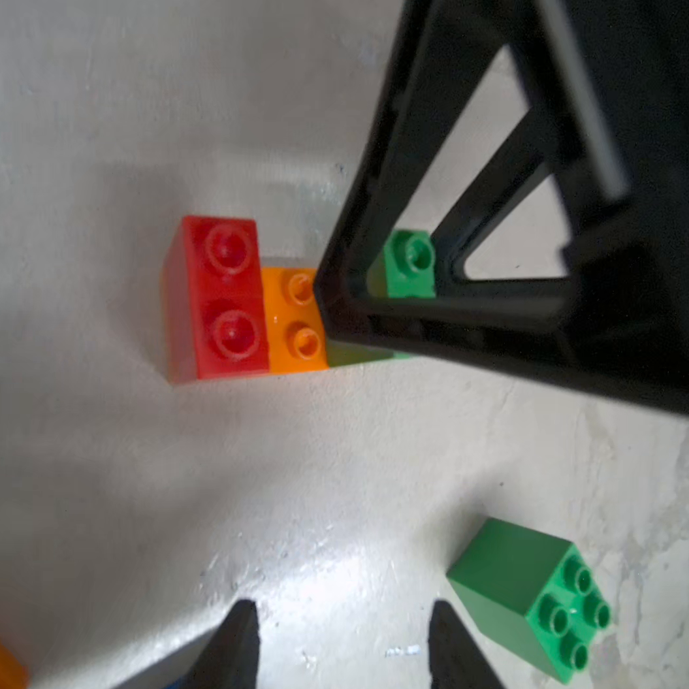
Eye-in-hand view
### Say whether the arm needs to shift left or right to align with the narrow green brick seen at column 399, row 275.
right

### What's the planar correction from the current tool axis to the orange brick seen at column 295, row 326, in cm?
left: 1.3, then up: 4.8

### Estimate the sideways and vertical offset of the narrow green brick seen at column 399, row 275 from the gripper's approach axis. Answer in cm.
right: 1.4, then up: 5.8

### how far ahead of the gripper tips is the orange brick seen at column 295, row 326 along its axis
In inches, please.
1.7

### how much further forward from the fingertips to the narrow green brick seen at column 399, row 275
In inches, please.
2.1

